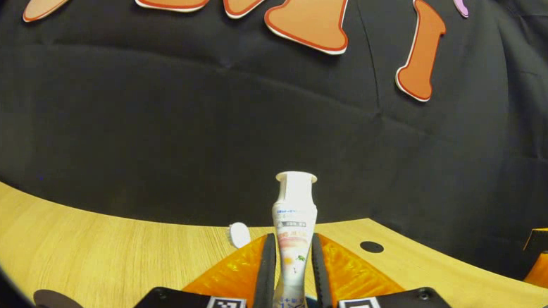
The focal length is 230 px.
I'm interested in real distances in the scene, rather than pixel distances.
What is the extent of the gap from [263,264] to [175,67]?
0.317 metres

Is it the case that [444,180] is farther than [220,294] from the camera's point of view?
Yes

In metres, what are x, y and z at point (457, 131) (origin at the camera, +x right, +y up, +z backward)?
(0.609, 0.079, -0.566)

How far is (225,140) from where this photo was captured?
36.8cm

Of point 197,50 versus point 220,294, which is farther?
point 197,50

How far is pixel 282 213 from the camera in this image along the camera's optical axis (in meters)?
0.132

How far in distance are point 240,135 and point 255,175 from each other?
0.093m

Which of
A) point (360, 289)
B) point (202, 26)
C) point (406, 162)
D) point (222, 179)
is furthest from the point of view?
point (406, 162)

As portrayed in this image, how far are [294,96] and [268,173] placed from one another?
167 millimetres

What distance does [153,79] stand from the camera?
288 millimetres

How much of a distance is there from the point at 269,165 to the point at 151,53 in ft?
0.985

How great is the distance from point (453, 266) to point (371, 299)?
572mm

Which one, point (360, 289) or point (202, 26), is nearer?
point (360, 289)

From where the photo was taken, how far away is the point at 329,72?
38.2 centimetres

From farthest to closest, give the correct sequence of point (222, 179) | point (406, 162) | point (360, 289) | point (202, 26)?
point (406, 162) > point (222, 179) > point (202, 26) > point (360, 289)

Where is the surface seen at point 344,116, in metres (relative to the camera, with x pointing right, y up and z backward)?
(0.142, 0.085, -0.431)

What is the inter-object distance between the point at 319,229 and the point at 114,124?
0.503m

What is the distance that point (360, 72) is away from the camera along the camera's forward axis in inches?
15.92

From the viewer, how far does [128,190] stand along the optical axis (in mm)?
337

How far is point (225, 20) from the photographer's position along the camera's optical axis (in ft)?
0.941

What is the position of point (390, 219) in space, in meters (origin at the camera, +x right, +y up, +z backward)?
(0.361, -0.240, -0.615)

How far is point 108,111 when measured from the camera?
27.9 cm

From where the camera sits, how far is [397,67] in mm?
431
